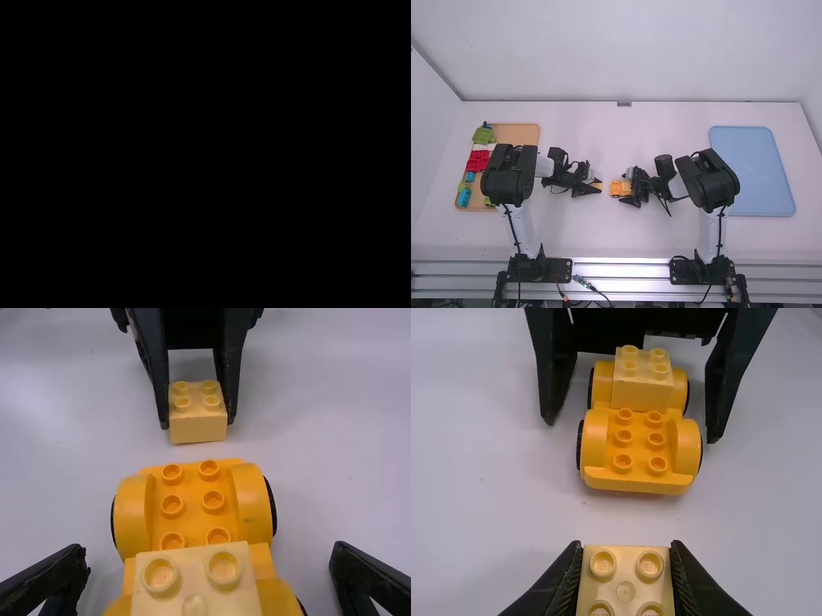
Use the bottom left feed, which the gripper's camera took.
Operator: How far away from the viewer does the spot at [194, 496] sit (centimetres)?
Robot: 10.3 centimetres.
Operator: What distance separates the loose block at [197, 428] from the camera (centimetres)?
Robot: 14.3 centimetres.
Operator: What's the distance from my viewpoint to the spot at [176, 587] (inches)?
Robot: 2.5 inches.
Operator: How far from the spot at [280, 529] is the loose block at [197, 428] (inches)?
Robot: 2.7 inches.
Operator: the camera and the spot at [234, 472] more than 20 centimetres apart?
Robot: No.
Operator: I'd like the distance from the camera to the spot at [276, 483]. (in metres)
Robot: 0.130 metres.
